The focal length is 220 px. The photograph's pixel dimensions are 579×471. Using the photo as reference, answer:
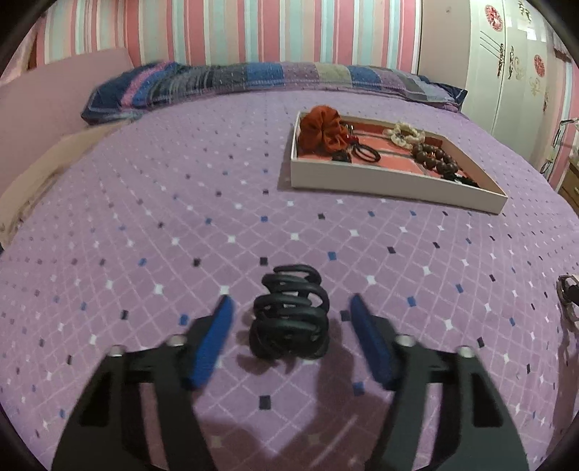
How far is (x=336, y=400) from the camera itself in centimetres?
9.8

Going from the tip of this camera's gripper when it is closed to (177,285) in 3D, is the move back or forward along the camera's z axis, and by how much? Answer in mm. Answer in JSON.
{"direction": "forward", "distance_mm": 19}

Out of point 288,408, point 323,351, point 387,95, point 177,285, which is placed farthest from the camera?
point 387,95

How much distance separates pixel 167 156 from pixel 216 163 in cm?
12.4

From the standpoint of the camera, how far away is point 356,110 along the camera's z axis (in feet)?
1.83

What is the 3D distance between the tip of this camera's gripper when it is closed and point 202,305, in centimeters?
6.1

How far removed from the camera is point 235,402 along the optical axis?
0.314 feet

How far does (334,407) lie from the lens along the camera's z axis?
95 mm

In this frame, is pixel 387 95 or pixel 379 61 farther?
pixel 379 61

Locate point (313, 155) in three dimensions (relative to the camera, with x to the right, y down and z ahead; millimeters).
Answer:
(35, -117, 304)

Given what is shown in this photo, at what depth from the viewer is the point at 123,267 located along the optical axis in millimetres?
157

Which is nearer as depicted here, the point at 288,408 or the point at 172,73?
the point at 288,408

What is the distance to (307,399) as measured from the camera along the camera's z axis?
0.325 ft

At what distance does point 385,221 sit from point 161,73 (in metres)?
1.45

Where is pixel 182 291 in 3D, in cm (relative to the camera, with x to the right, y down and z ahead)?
(-7.8, 3.9, 14.6)

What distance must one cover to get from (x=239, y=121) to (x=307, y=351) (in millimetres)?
504

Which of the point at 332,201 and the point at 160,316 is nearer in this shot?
the point at 160,316

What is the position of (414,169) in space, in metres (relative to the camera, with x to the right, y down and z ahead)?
(0.194, -0.106, 0.297)

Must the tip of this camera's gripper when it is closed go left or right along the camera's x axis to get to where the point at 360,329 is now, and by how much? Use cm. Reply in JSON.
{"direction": "right", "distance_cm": 3.3}

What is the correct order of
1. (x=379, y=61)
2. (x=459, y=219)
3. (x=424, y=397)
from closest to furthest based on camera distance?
(x=424, y=397) < (x=459, y=219) < (x=379, y=61)

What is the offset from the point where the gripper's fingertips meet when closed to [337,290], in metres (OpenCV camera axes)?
(0.034, 0.002, 0.022)

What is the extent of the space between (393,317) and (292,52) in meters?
1.72

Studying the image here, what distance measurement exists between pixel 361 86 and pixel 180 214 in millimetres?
1062

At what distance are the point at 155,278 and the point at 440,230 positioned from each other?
0.27 metres

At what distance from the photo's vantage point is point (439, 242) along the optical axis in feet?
0.60

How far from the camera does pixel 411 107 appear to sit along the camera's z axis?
0.75m

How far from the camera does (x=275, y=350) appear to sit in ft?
0.32
